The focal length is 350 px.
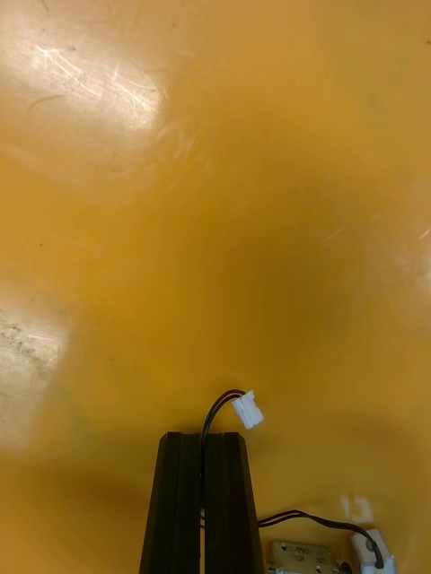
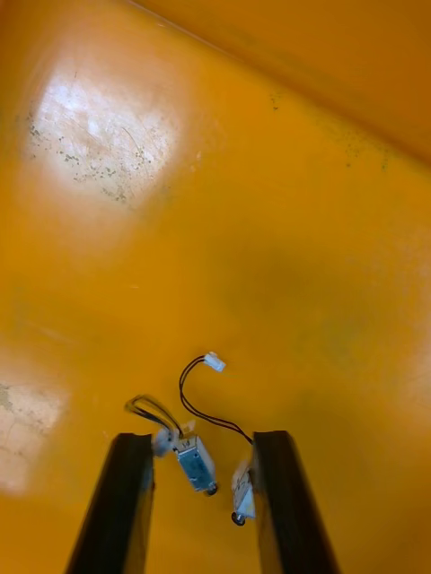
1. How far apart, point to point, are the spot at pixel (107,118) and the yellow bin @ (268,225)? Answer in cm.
approximately 7.7 centimeters
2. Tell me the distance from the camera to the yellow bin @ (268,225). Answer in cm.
approximately 14.8 centimeters
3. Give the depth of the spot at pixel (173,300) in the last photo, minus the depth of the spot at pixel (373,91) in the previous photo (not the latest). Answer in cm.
7.5 centimeters
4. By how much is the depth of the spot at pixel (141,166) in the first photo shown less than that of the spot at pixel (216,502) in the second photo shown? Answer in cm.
9.0 centimeters
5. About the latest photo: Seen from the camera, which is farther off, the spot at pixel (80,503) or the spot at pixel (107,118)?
the spot at pixel (80,503)
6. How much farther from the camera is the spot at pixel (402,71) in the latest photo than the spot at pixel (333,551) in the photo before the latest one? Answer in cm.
2.1 centimeters
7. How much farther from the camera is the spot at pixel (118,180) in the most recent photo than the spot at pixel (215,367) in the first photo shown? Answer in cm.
4.6 centimeters
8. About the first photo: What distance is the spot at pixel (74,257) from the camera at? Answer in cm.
approximately 8.5 centimeters
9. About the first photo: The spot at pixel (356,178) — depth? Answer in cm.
approximately 8.2 centimeters
